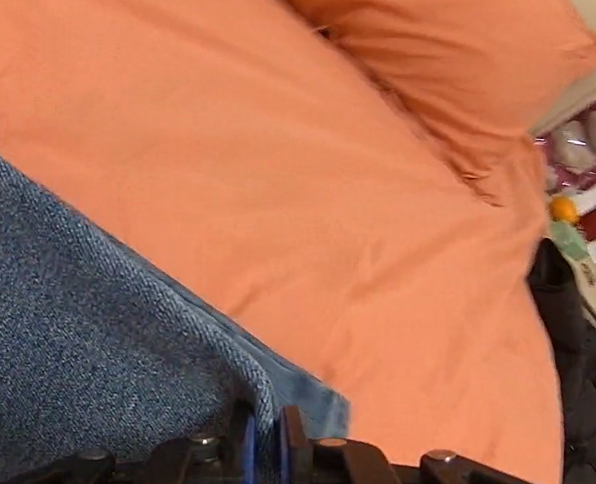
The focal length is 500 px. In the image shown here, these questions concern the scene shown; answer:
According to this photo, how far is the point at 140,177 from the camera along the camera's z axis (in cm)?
30.7

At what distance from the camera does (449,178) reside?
60.0 cm

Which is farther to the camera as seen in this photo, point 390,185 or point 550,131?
point 550,131

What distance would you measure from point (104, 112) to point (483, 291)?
16.55 inches

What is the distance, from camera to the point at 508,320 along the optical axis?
539 millimetres

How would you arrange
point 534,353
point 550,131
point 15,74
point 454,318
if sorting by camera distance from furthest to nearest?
1. point 550,131
2. point 534,353
3. point 454,318
4. point 15,74

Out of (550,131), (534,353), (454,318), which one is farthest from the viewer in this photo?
(550,131)

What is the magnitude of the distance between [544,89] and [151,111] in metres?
0.55

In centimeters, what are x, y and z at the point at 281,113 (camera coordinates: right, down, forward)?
(-1.4, -11.5, 43.4)

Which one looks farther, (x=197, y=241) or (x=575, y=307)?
(x=575, y=307)

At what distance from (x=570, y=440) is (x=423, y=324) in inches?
18.62

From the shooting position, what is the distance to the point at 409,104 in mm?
603

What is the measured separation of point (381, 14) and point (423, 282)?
319mm

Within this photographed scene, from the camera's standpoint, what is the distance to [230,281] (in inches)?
12.38

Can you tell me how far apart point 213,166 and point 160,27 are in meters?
0.15

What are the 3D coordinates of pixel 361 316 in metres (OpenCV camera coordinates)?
(0.049, 0.057, 0.378)

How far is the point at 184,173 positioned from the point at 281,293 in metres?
0.11

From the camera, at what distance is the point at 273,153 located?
40.0 centimetres

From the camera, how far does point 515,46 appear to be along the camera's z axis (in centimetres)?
57.0

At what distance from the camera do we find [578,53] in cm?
62.3

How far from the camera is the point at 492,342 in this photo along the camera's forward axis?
19.39 inches

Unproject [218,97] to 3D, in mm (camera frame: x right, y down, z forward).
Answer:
(-64, -119, 390)
